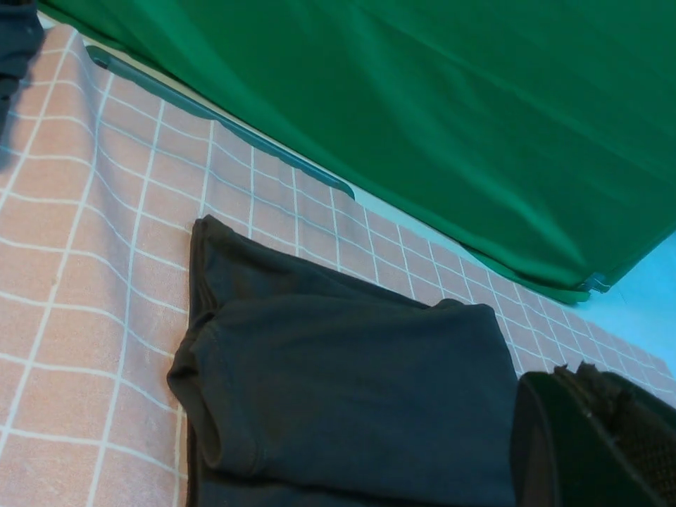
1. Find the depth of the spot at column 415, row 97.
[a] 64.3cm
[b] 30.3cm
a
2. Find the depth of the spot at column 414, row 200.
[a] 72.8cm
[b] 50.8cm
a
3. Find the depth of the spot at column 402, row 472.
[a] 20.2cm
[b] 95.0cm
[c] 43.8cm
[d] 206.0cm
c
